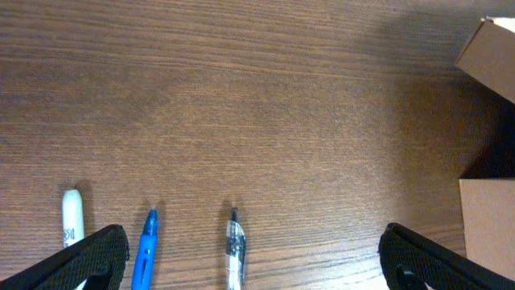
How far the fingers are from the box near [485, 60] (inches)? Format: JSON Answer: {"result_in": 9.4}
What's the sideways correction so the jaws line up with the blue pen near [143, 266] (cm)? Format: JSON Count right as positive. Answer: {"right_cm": -7.5}
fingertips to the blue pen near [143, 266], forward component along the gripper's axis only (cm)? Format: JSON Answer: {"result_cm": 4.8}
